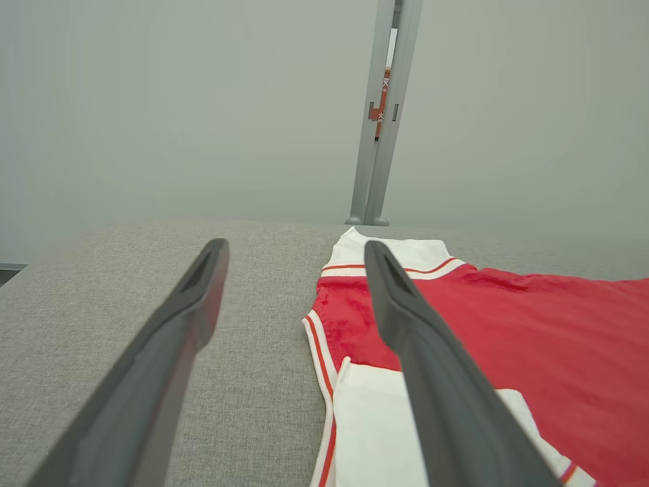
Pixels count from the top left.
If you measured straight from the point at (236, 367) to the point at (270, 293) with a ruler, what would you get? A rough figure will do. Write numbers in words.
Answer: nine centimetres
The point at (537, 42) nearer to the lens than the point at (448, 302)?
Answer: no
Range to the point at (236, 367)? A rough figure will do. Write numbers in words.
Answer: twenty-four centimetres
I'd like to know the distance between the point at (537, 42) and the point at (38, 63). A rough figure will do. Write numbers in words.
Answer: ninety-nine centimetres
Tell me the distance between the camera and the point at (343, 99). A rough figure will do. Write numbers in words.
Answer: sixty-seven centimetres
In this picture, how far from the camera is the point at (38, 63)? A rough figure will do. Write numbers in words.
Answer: fifty-six centimetres
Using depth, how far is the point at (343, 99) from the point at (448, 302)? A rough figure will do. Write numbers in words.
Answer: fifty-one centimetres
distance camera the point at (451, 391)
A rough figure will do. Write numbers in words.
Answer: six centimetres
